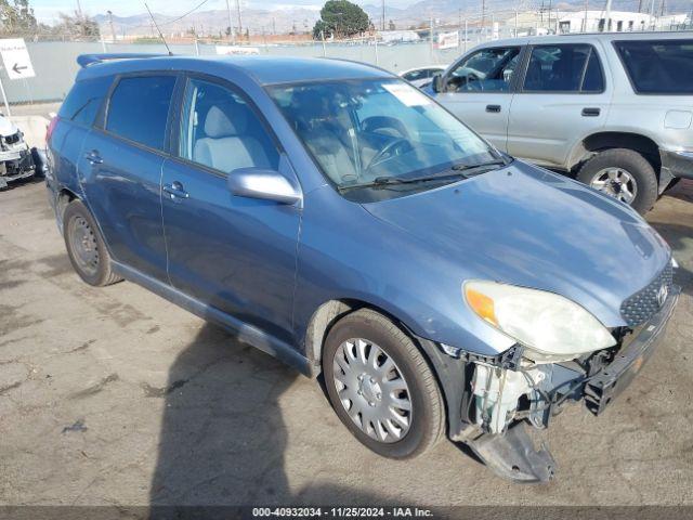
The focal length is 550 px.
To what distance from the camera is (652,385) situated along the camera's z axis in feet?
10.6

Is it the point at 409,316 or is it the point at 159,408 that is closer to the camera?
the point at 409,316

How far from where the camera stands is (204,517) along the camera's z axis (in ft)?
7.95

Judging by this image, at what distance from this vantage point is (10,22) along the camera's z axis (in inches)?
1369

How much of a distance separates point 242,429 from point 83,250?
2564mm

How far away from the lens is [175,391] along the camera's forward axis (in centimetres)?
329

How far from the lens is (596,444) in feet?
9.15

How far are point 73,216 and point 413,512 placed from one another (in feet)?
11.9

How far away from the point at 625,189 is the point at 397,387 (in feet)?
14.2

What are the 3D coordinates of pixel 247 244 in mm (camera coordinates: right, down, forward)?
(-527, -83, 2949)

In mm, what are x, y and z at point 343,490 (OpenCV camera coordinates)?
(-12, 1060, 2555)

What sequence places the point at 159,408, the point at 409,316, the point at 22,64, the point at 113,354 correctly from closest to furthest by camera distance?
1. the point at 409,316
2. the point at 159,408
3. the point at 113,354
4. the point at 22,64

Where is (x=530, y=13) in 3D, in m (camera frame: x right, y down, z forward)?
(11.81, -15.85, 35.69)

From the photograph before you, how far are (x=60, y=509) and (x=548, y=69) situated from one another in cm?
609

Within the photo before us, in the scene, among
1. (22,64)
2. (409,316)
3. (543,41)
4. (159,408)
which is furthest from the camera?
(22,64)

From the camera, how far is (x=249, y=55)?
3.71 meters

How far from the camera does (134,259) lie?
3.97m

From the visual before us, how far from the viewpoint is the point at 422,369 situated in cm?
239

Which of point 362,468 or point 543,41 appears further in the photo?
point 543,41

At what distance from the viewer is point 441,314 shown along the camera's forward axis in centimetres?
226

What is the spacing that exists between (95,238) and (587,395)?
373 centimetres

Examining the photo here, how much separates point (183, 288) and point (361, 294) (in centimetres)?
159

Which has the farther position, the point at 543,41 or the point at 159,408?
the point at 543,41
